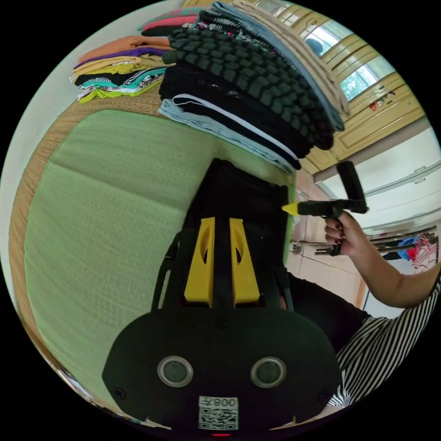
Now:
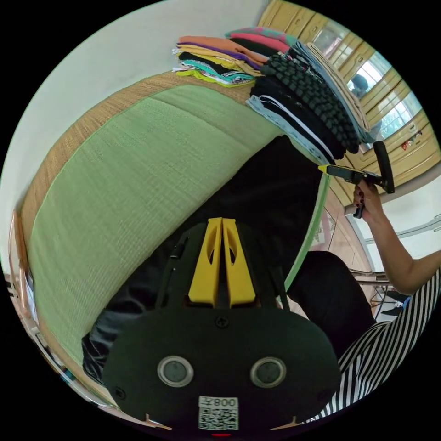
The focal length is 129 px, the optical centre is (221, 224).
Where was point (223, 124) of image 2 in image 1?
[126, 174]
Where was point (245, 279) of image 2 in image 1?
moved
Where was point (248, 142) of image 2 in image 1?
[163, 192]
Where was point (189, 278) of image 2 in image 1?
on the gripper
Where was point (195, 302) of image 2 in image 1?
on the gripper
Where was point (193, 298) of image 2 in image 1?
on the gripper
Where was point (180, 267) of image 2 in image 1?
on the gripper
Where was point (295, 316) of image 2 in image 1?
on the gripper
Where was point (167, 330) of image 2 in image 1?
on the gripper
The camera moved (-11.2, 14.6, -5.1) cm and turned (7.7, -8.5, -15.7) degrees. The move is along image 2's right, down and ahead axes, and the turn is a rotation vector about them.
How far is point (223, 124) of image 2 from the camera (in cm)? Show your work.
Match in image 1: (126, 174)
Lens distortion: too large to triangulate
Depth ≈ 25.8 cm
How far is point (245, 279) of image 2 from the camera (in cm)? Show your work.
Match in image 1: it moved, so can't triangulate
Depth ≈ 7.1 cm
